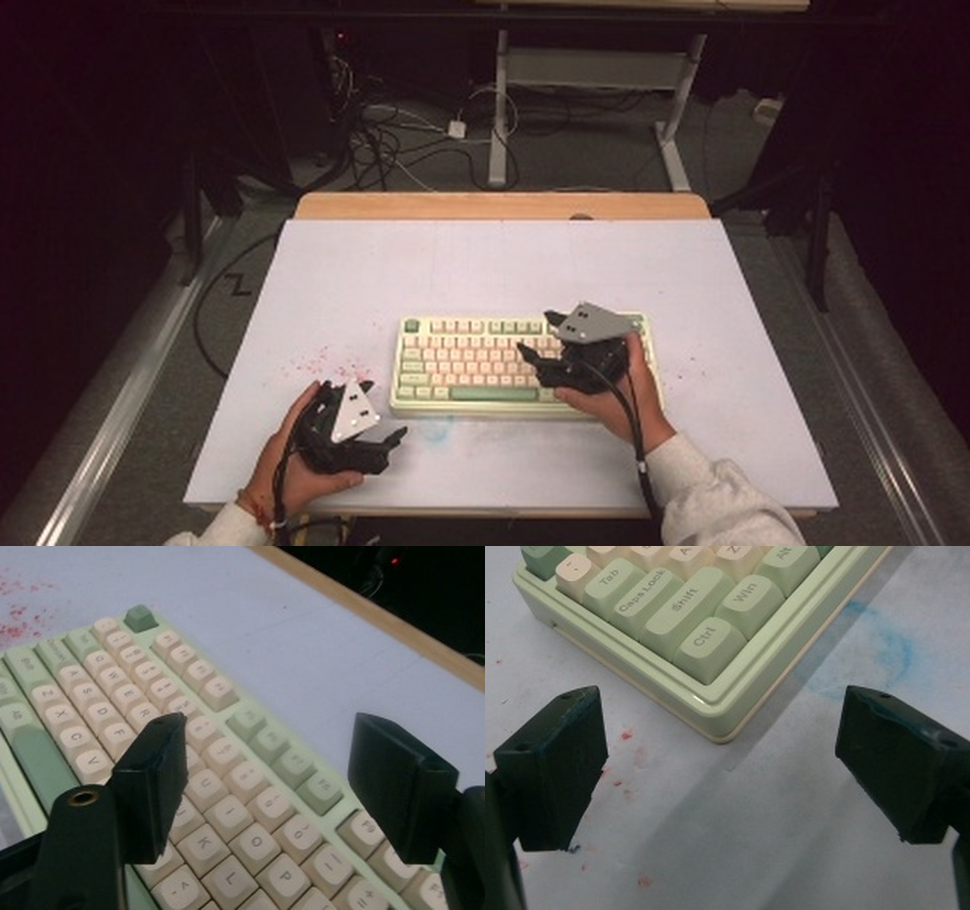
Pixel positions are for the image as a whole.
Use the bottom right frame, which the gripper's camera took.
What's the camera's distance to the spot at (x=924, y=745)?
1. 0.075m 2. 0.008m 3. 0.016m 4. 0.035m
1
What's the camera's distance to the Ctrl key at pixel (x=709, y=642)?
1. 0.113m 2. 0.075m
1
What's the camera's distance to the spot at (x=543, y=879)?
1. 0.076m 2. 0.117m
2
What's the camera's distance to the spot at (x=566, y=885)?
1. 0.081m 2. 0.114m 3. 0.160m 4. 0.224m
2
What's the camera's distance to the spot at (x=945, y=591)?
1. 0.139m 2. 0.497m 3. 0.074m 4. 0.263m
1
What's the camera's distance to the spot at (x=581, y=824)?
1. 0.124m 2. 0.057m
1
